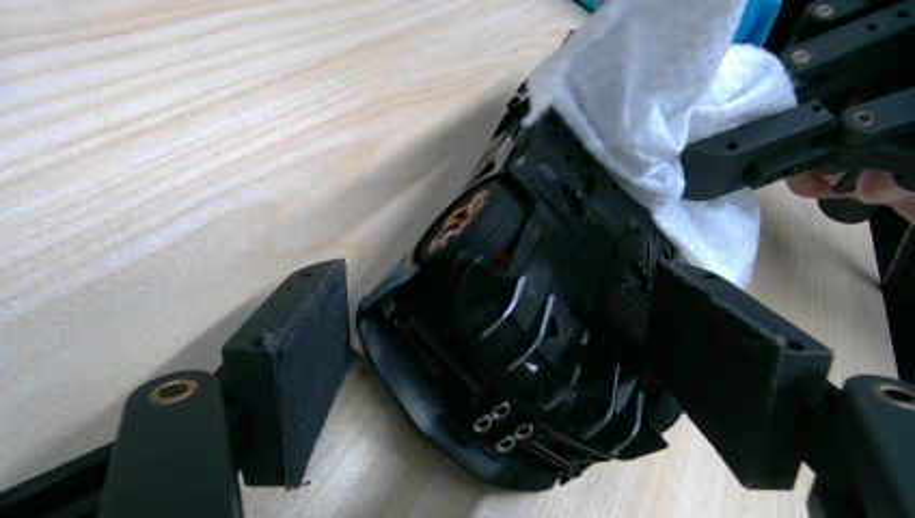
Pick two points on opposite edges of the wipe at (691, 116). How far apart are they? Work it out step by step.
Actual size: about 5.1 cm
Edges: (629, 190), (752, 46)
Apparent size = sqrt((752 - 629)^2 + (190 - 46)^2) = 189 px
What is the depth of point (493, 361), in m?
0.08
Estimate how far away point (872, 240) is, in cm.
33.6
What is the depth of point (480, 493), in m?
0.10
